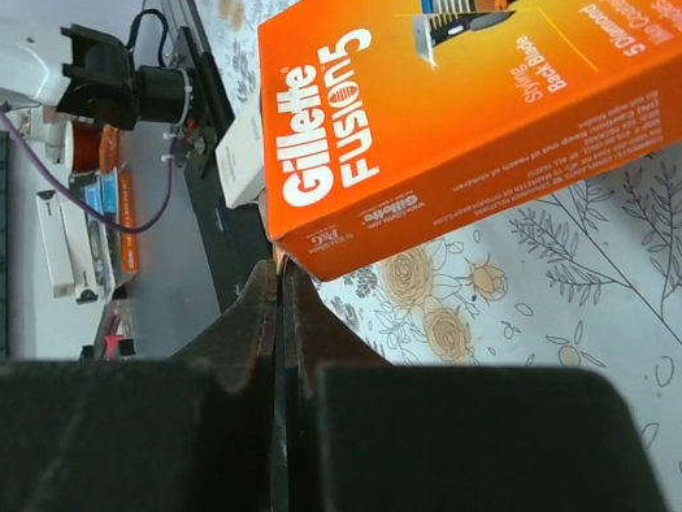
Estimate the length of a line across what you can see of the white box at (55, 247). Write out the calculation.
Physical span ≈ 18.0 cm
Edges: (46, 192), (64, 295)
Apparent span = √((64 - 46)² + (295 - 192)²) = 105 px
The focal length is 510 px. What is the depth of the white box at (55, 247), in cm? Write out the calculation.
Distance from the camera = focal length · physical span / apparent span = 510 · 18.0 / 105 = 87.4 cm
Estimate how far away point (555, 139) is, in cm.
10.2
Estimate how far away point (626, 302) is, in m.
0.183
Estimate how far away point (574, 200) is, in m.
0.200
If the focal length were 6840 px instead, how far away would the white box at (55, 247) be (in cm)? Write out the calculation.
Distance from the camera = focal length · physical span / apparent span = 6840 · 18.0 / 105 = 1172.6 cm
